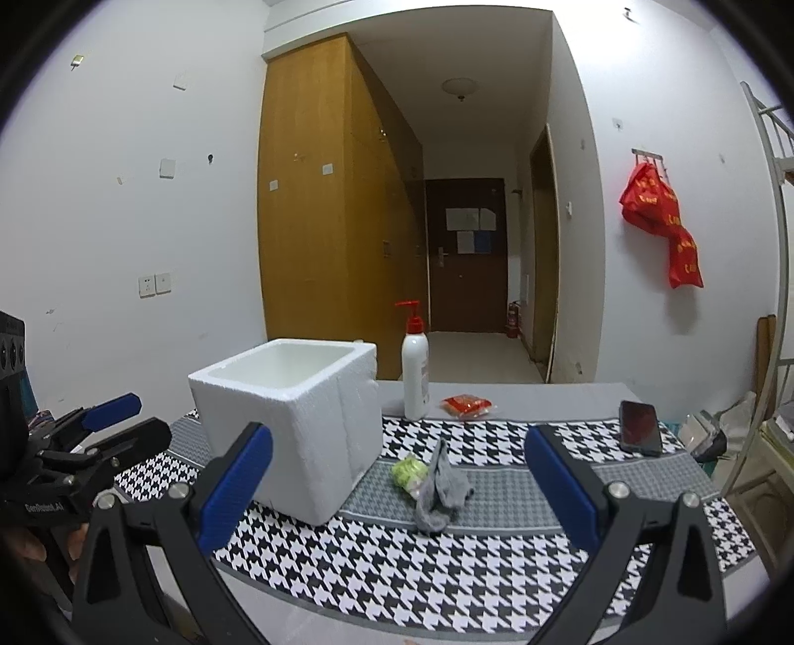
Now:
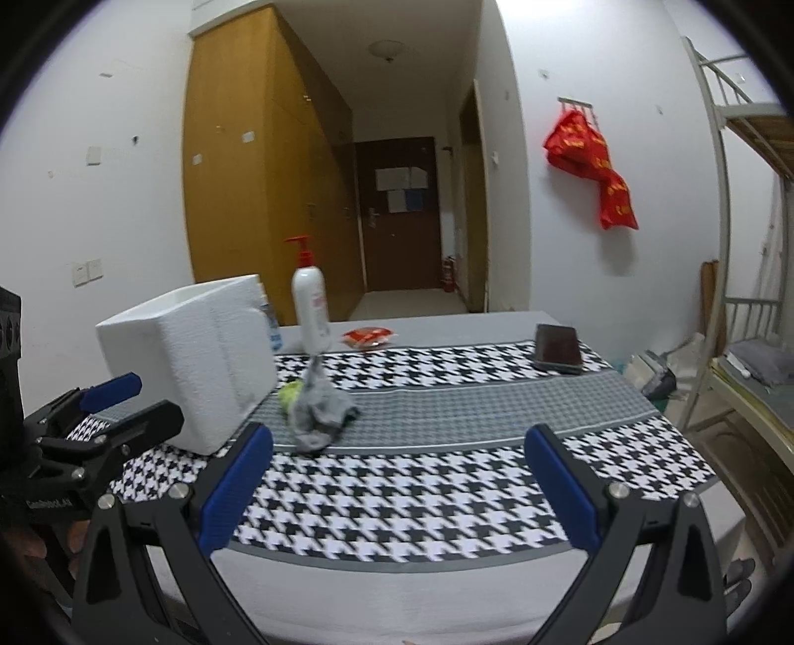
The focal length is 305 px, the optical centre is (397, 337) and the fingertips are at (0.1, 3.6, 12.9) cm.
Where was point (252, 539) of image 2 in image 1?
[379, 616]
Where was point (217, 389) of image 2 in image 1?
[336, 465]
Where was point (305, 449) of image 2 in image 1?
[427, 529]
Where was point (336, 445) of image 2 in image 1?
[453, 524]
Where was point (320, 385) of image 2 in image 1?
[445, 470]
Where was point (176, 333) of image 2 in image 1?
[308, 416]
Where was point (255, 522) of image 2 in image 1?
[381, 599]
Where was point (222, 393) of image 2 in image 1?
[340, 467]
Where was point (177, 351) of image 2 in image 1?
[307, 432]
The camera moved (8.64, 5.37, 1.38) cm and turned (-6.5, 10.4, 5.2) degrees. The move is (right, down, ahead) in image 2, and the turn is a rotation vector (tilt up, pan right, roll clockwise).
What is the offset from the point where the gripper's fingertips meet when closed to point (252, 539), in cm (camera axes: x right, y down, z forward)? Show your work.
In image 1: (379, 616)
Lens distortion: too large to triangulate
Depth ≈ 18.1 cm
Right of the camera ≈ -11.5 cm
Down from the camera ≈ 15.9 cm
From the fingertips = (right, down, depth) − fingertips = (-11.5, 15.9, 18.1) − (0.1, 3.6, 12.9) = (-11.6, 12.3, 5.2) cm
If I closed now, would that point be between the fingertips? no
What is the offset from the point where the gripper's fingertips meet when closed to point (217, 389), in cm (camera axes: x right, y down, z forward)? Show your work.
In image 1: (336, 465)
Lens distortion: too large to triangulate
Depth ≈ 28.4 cm
Right of the camera ≈ -19.4 cm
Down from the camera ≈ 5.6 cm
From the fingertips = (right, down, depth) − fingertips = (-19.4, 5.6, 28.4) − (0.1, 3.6, 12.9) = (-19.5, 2.0, 15.5) cm
If I closed now, would that point be between the fingertips? no
